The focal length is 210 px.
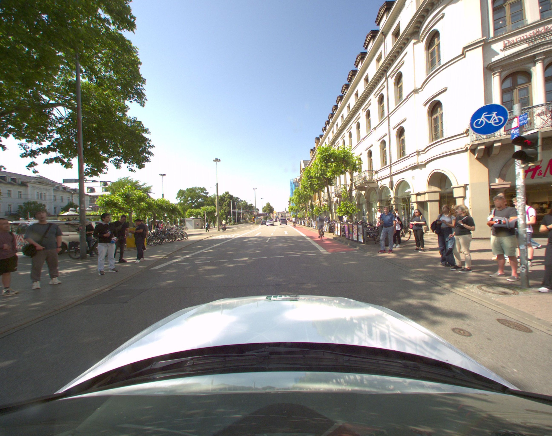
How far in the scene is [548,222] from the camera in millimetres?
3650

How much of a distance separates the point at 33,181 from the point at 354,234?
89.6 metres

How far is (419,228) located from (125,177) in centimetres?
6965

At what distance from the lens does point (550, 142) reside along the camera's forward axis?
334 inches

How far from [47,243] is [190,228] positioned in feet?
156

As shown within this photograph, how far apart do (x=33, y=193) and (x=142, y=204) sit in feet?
210

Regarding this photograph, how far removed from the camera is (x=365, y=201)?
21.0 m

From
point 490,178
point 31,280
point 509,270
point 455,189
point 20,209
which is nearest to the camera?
point 509,270

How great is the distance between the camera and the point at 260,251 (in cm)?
966

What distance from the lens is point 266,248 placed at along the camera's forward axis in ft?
33.8

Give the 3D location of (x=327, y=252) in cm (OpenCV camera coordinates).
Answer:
(203, 151, 877)

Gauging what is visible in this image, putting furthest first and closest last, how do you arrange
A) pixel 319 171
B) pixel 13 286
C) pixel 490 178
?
pixel 319 171
pixel 490 178
pixel 13 286

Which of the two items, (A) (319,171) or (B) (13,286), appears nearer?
(B) (13,286)

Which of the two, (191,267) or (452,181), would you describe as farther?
(452,181)

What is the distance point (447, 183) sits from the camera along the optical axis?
1221cm

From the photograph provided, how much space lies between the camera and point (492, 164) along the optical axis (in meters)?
9.66

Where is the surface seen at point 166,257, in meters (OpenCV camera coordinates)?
(-4.90, 1.75, 8.93)

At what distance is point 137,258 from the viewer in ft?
25.8

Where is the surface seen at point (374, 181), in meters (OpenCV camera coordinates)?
(8.46, -3.14, 18.43)

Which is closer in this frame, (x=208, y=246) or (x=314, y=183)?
(x=208, y=246)

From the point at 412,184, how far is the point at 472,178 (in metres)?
3.92

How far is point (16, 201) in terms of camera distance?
2209 inches

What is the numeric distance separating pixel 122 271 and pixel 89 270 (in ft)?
4.35
